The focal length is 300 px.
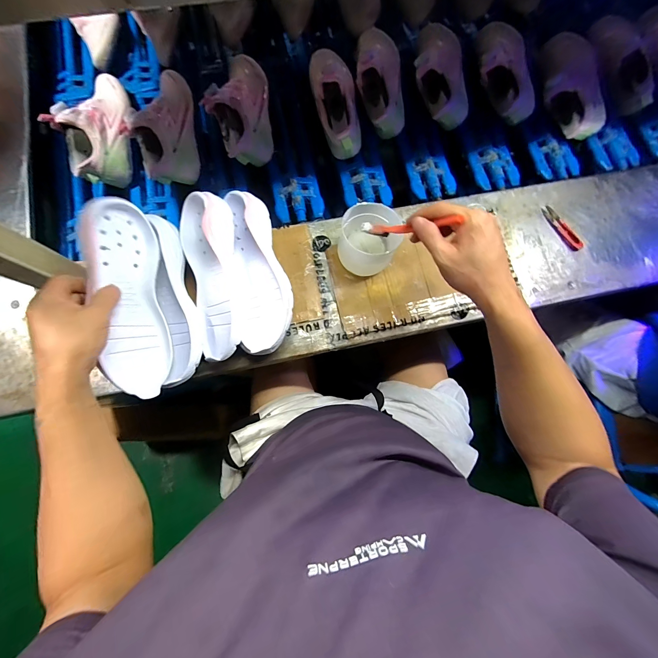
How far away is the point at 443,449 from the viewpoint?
0.525 meters

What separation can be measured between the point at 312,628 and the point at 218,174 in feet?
2.207

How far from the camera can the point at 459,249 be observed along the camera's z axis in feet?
1.041

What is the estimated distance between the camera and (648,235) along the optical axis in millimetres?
559

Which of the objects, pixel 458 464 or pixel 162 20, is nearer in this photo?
pixel 458 464

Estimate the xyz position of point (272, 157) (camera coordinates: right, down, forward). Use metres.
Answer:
(-0.115, -0.344, 0.598)

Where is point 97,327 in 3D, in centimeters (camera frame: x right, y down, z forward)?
(-25.9, -0.1, 33.2)

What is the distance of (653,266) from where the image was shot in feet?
1.816

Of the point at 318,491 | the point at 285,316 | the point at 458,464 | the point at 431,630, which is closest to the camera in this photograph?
the point at 431,630

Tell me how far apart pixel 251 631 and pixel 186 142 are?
0.687m

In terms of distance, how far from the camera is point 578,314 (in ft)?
2.384

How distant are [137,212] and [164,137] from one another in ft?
0.819

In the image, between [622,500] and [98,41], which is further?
[98,41]

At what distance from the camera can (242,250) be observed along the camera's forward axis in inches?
18.55

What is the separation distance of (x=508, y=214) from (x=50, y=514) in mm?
780

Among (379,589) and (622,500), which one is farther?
(622,500)

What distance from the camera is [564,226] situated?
1.836 ft

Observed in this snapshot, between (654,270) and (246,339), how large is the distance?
754 mm

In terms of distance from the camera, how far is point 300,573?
0.183 m

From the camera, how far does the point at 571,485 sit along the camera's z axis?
0.302 metres

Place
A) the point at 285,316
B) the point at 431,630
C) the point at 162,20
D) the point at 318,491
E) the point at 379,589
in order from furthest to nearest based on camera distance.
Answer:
the point at 162,20, the point at 285,316, the point at 318,491, the point at 379,589, the point at 431,630

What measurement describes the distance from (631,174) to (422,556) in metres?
0.807

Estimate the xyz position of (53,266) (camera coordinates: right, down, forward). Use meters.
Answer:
(-0.347, -0.078, 0.374)
